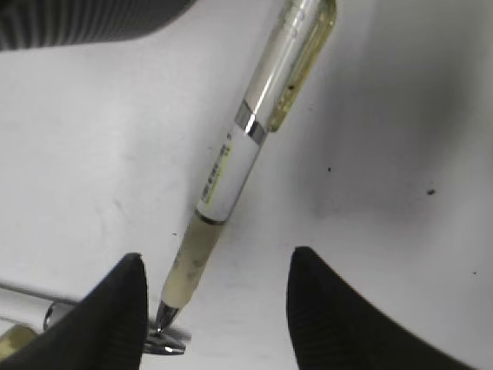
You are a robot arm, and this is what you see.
Query: wrist view, how much up or down to line the jaws with the cream pen at (246, 165), in cm? Number only. Positive means down.
Result: -2.2
Query: How far left or right should I steer the arm to line up with the cream pen at (246, 165), in cm? Number only. Positive means left.
Result: -1.1
Query: how far do the fingers have to go forward to get to the cream pen at (246, 165)
(in cm) Number only.
Result: 3.6
